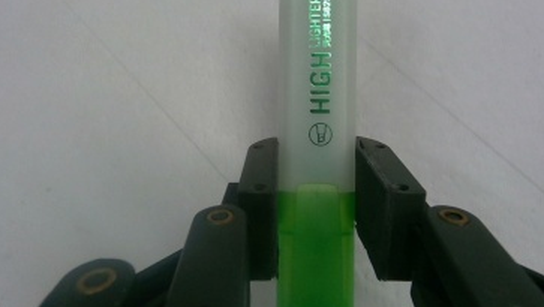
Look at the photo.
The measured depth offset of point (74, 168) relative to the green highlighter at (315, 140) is sixty-seven millimetres.
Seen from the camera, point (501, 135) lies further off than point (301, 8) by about fifty-five millimetres.
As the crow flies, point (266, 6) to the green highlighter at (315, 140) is one hundred four millimetres.
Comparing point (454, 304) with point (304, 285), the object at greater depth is point (304, 285).
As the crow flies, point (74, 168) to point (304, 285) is one hundred twenty-two millimetres.
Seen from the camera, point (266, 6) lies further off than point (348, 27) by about seventy-eight millimetres.
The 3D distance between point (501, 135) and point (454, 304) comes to one hundred fourteen millimetres.
